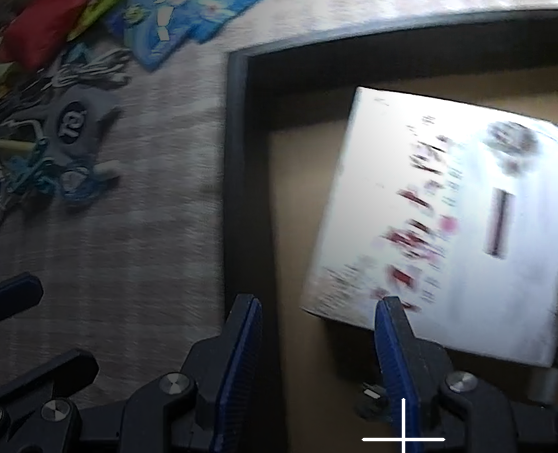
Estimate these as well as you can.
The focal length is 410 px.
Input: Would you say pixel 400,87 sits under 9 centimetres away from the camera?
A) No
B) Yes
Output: A)
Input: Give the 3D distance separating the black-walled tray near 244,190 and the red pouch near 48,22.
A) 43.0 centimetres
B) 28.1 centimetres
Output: B)
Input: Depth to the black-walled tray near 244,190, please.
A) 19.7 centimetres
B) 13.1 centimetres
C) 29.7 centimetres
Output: A)
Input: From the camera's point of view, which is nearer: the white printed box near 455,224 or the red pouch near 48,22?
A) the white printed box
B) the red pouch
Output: A)
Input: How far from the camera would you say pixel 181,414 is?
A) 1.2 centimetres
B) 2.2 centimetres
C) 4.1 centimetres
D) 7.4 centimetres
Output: D)
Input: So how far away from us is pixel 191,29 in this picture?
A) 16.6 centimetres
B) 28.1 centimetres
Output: B)
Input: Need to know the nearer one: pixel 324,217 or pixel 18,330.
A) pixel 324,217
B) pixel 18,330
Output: A)
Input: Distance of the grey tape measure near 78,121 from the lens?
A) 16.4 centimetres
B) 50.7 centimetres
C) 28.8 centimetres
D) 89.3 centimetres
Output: C)
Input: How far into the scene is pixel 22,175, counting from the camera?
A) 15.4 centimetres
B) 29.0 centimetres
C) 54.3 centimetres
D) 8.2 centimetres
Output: B)
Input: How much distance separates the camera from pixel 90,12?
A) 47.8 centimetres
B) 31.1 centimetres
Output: B)
